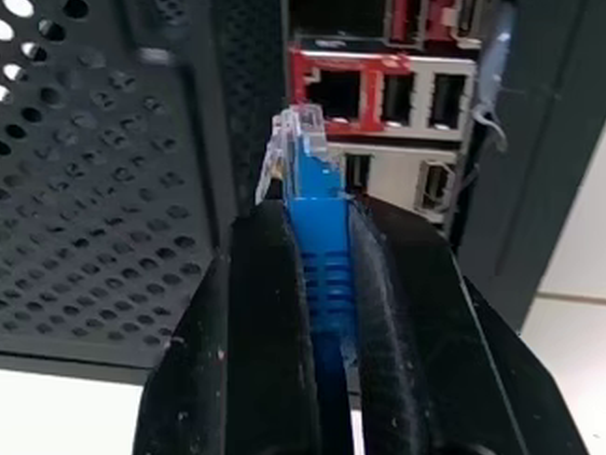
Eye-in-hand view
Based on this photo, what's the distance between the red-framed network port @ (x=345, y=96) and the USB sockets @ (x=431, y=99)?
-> 15 mm
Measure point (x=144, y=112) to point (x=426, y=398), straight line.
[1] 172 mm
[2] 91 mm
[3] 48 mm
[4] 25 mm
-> 2
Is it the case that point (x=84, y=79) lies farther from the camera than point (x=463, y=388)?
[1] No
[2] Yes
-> 2
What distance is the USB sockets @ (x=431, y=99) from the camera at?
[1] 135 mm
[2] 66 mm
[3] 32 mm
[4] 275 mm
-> 1
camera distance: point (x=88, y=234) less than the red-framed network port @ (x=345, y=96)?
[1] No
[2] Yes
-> 1
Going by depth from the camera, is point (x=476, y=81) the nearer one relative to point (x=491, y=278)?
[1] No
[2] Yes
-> 2
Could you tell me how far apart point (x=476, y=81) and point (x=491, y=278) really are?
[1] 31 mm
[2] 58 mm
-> 2
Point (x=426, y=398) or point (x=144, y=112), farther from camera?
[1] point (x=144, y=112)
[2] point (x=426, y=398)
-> 1
